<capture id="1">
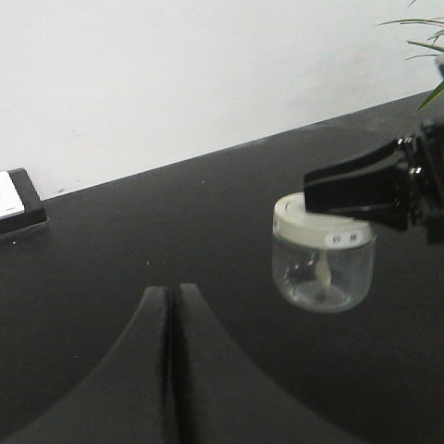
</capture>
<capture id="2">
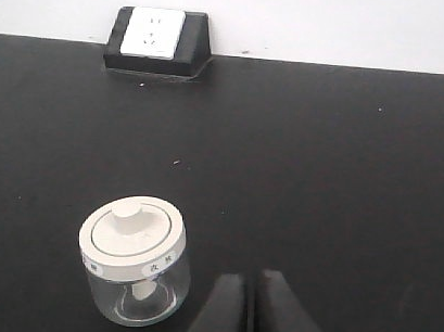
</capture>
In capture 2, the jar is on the left.
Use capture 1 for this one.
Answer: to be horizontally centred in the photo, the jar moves left.
